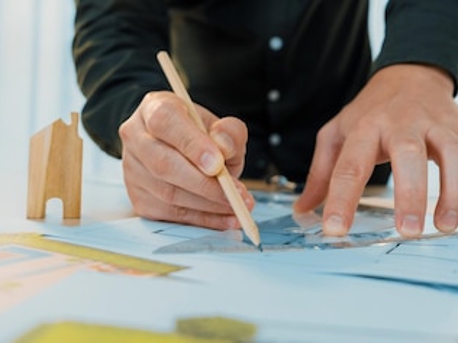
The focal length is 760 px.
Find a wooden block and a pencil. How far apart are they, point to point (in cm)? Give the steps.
Wooden block: pixel (55, 168), depth ≈ 64.9 cm
Pencil: pixel (223, 172), depth ≈ 57.4 cm
Difference in the image plane ≈ 14.5 cm
Depth difference = 64.9 - 57.4 = 7.5 cm
Straight-line distance = √(difference in the image plane² + depth difference²) = √(14.5² + 7.5²) = 16.3 cm
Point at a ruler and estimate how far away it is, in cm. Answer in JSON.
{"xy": [307, 236], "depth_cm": 56.9}
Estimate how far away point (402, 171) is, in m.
0.618
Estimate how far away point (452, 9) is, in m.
0.821
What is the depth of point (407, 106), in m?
0.684
